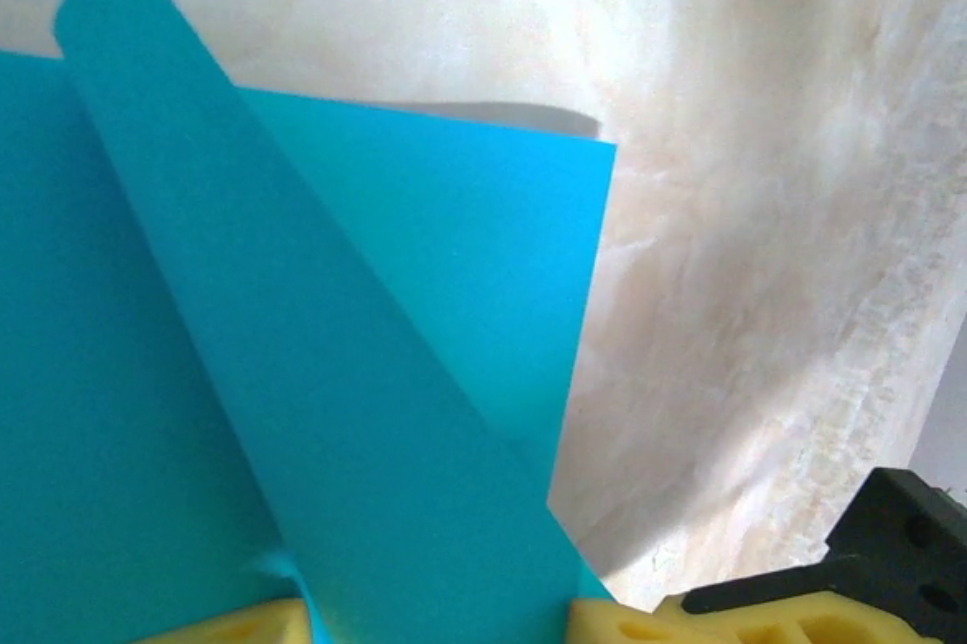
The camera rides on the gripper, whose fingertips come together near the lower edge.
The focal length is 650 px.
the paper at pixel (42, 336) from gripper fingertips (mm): 64
